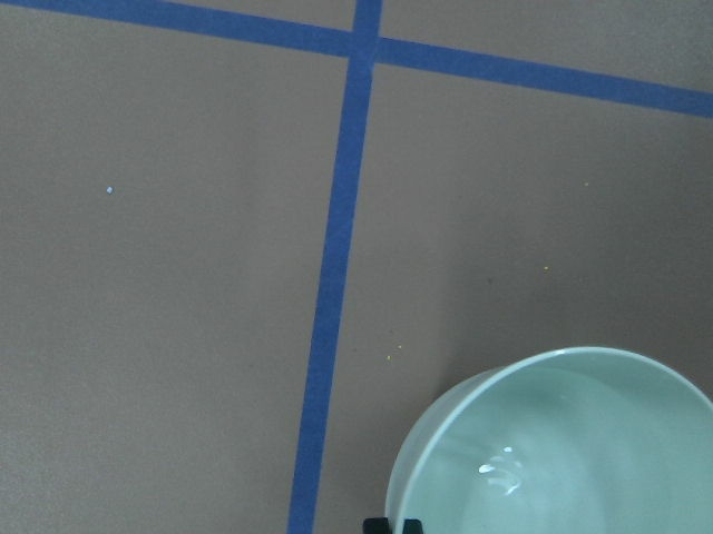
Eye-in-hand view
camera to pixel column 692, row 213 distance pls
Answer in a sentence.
It's roughly 21.9 cm from the lens.
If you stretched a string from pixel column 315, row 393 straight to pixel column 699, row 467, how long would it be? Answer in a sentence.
My estimate is 14.3 cm.
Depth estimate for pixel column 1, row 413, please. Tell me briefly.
19.7 cm.
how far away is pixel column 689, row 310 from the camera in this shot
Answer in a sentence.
Pixel column 689, row 310 sits about 22.1 cm away.
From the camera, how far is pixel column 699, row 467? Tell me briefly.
18.4 cm.
